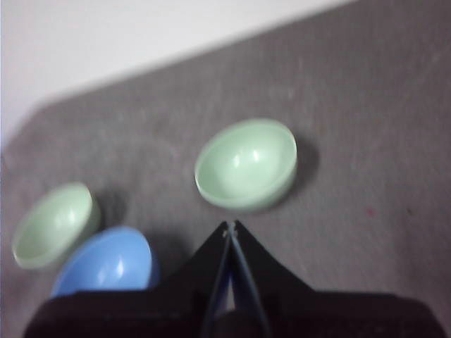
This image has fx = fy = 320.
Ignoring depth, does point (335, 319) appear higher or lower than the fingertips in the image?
Point (335, 319) is lower in the image.

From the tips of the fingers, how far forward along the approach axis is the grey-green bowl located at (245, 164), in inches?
Something like 11.7 inches.

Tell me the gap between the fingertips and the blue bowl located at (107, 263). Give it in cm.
It measures 34.8 centimetres.

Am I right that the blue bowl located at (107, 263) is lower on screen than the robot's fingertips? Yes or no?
Yes.

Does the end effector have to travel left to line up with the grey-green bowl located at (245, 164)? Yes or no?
No

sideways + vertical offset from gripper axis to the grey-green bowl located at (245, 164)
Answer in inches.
Move the gripper 0.8 inches to the right and 3.2 inches down.

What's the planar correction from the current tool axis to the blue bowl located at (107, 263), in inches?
To center the blue bowl located at (107, 263) on the tool axis, the gripper moves 6.4 inches to the left and 7.9 inches down.

